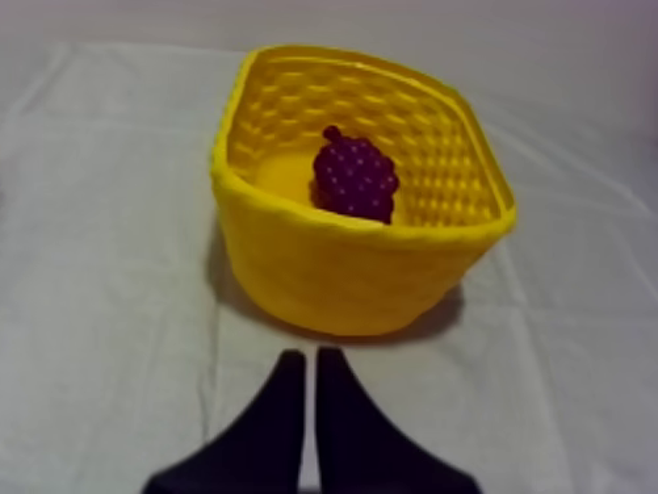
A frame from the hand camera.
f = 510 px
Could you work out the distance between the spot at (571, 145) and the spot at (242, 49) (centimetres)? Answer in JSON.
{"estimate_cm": 44.2}
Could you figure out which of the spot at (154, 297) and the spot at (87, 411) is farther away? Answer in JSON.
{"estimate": "spot at (154, 297)"}
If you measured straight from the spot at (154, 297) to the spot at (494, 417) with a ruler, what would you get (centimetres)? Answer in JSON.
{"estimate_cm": 23.2}
